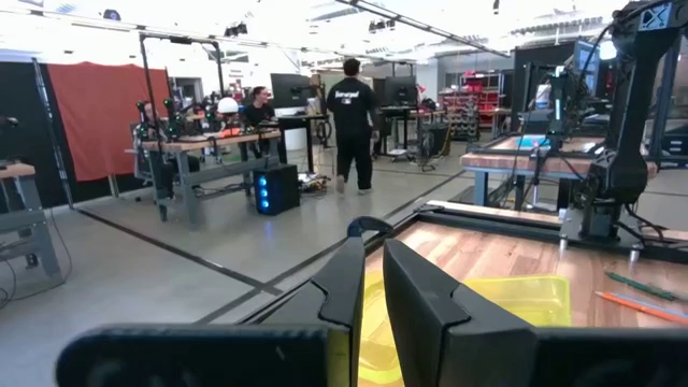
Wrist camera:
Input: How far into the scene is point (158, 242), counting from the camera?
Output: 3.20 meters.
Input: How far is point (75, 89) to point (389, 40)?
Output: 4.39 meters.
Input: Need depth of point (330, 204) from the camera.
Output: 4.15 meters.
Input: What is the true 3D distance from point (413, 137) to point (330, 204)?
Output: 2.66 meters.
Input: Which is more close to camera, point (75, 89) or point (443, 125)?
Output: Point (75, 89).
